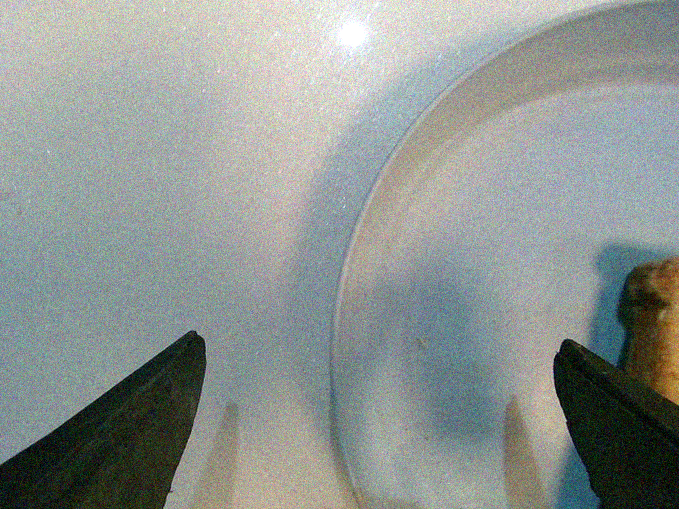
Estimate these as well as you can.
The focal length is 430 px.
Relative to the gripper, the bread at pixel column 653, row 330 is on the right.
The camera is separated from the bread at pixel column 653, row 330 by 4.5 inches.
